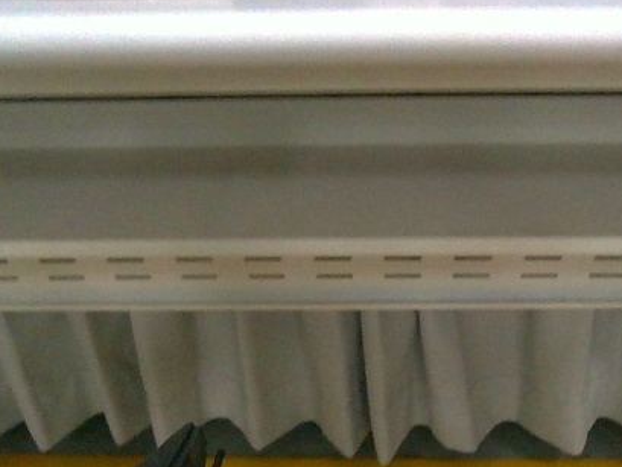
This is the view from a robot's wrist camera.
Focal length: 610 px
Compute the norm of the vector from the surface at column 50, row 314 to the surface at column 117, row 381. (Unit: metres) roughly 0.140 m
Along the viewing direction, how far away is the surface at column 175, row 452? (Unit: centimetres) roughly 8.9 cm
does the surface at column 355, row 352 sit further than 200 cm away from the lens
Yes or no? no
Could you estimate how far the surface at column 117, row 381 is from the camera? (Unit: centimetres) roughly 94.5 cm
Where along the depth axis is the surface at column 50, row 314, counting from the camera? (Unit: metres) roughly 0.943 m
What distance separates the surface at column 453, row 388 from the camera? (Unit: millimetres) roughly 862 mm
